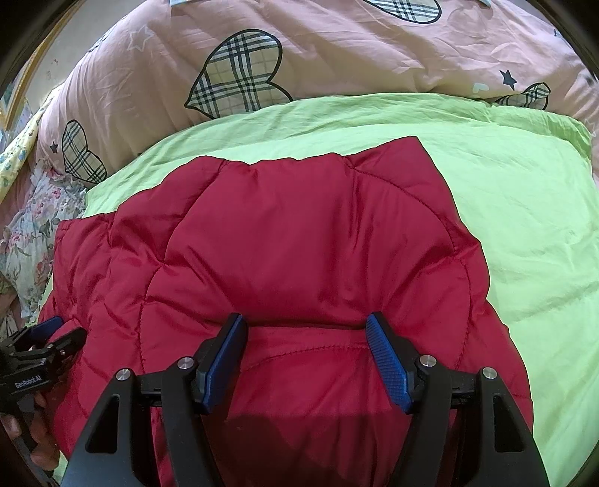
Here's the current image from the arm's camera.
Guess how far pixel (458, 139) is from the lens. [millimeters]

228 mm

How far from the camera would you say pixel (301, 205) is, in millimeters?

126 mm

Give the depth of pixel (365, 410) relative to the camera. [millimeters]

87 mm

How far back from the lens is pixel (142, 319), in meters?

0.117 m

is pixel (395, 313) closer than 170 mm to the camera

yes

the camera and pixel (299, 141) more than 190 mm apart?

yes

